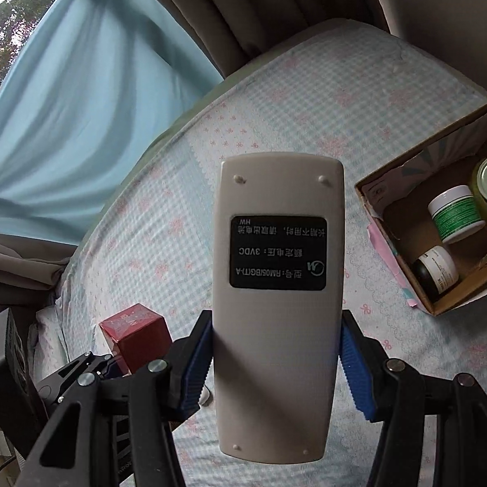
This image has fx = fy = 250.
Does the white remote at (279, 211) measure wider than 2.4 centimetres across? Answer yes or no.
yes
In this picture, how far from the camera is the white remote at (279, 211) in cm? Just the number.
10.0
